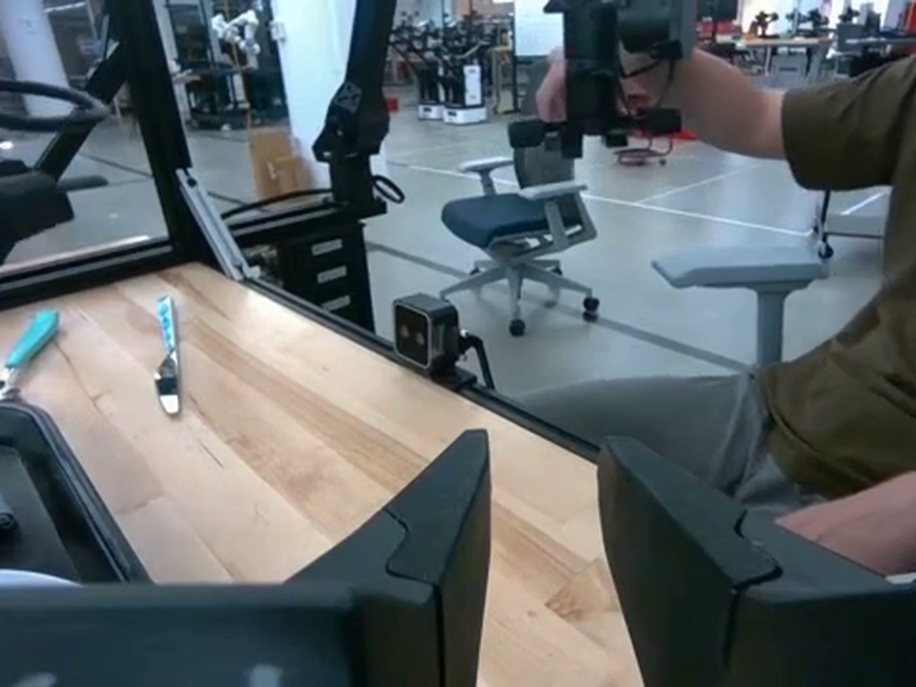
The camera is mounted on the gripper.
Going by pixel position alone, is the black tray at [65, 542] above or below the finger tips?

Below

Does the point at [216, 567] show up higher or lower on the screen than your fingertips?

Lower

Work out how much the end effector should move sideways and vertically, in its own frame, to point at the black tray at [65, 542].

Left: 225 mm; down: 143 mm

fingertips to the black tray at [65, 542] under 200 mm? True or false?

False

